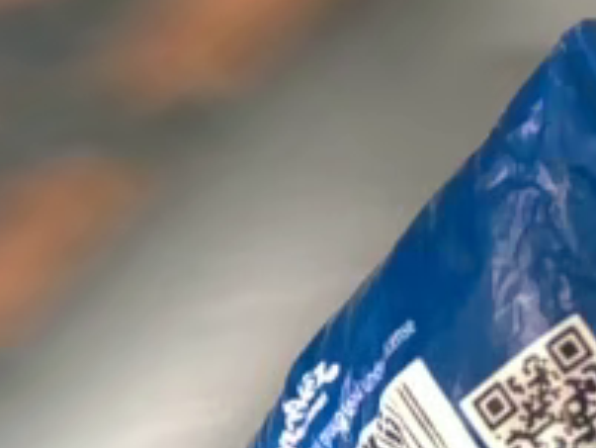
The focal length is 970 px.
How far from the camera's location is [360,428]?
0.091 meters

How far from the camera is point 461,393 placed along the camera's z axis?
8.5 cm

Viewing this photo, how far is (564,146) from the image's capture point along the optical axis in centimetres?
8.8

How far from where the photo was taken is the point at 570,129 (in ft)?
0.289

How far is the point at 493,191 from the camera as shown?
9.0 cm

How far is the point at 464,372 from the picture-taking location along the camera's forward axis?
0.086 m
